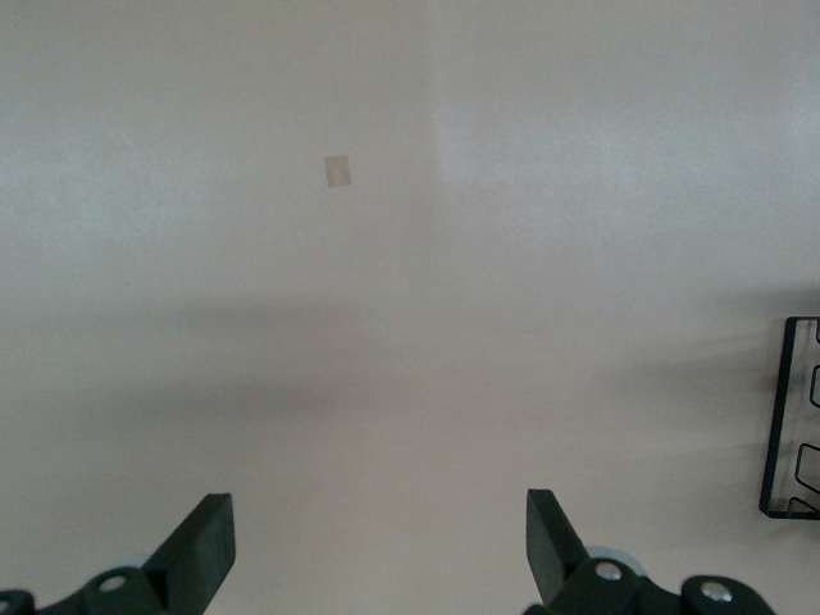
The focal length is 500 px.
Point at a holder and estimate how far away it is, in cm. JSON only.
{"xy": [796, 423], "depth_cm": 53.6}
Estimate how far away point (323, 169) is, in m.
0.502
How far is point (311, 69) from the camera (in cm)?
48.6
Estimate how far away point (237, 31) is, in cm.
48.1
